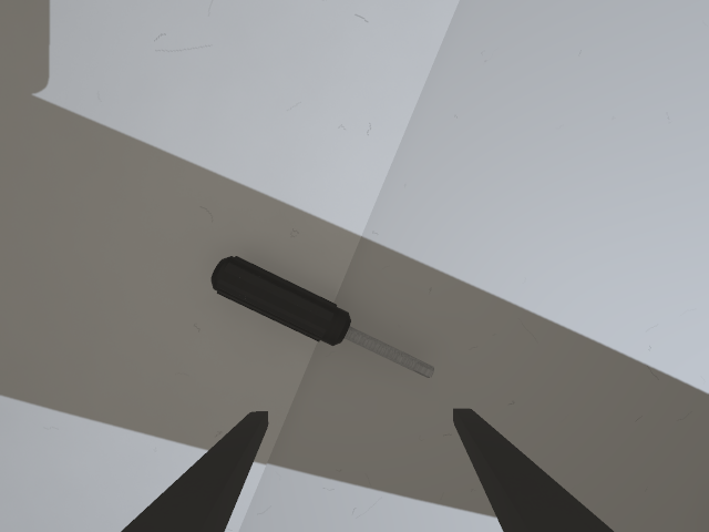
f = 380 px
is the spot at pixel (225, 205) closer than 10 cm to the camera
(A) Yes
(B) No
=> (B)
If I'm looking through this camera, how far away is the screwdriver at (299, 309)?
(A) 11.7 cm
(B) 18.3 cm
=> (B)
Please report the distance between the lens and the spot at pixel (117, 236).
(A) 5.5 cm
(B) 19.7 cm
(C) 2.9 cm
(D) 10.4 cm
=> (B)
